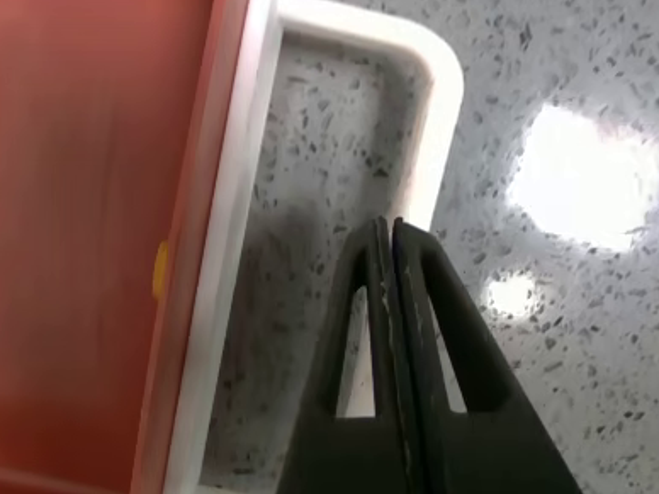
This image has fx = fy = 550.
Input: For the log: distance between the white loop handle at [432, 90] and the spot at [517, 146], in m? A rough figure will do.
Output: 0.05 m
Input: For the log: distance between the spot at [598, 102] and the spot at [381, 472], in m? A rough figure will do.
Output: 0.14 m
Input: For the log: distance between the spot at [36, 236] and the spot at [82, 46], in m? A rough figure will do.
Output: 0.06 m
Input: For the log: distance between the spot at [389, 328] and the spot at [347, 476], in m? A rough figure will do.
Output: 0.03 m
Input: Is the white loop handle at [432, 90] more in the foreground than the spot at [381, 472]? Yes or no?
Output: no
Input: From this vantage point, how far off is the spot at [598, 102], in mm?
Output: 167 mm
